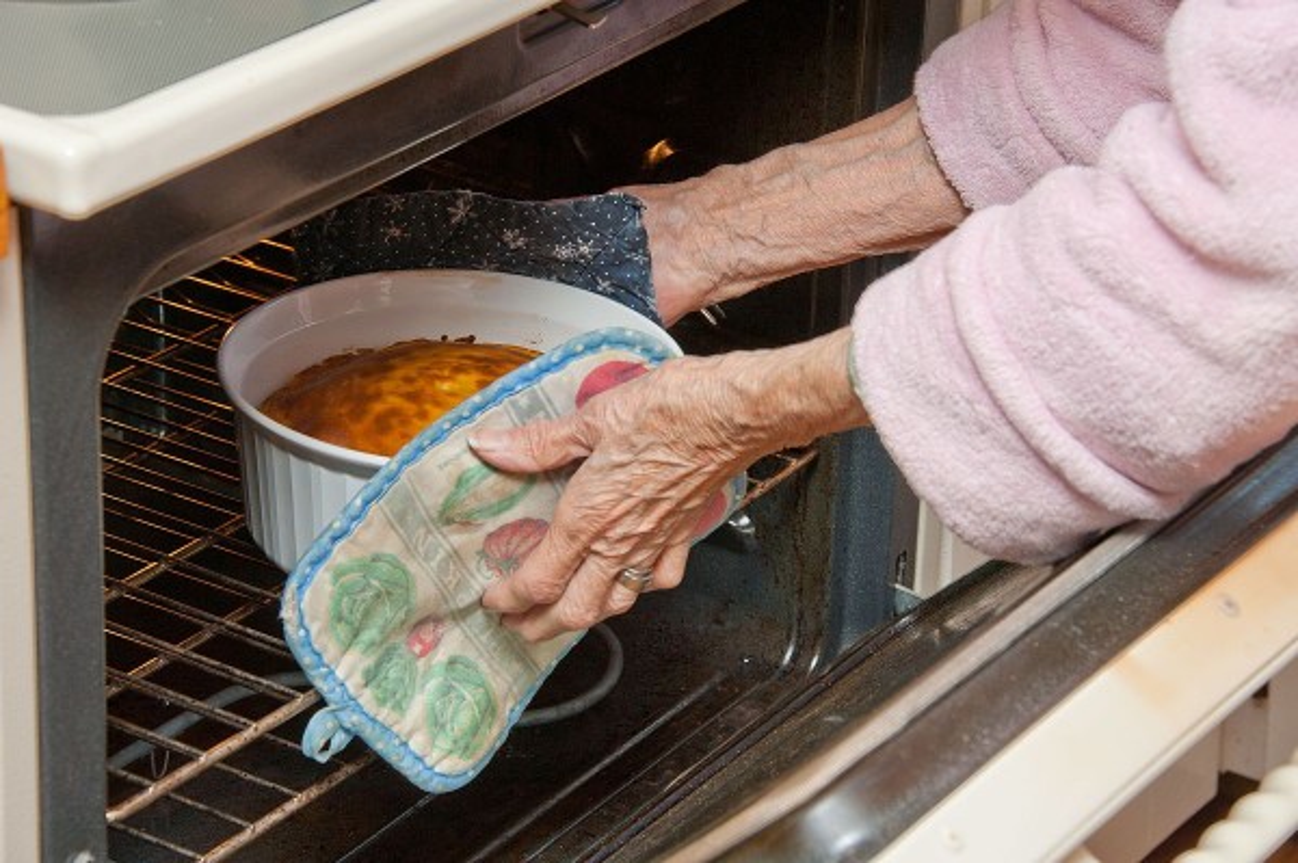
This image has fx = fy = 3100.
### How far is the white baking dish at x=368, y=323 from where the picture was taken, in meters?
It's 1.521 m away.

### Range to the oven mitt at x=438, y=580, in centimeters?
The depth is 140.5 cm.

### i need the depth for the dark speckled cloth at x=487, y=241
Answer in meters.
It's roughly 1.564 m from the lens.

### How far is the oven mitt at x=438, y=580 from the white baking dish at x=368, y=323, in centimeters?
roughly 17.2 cm

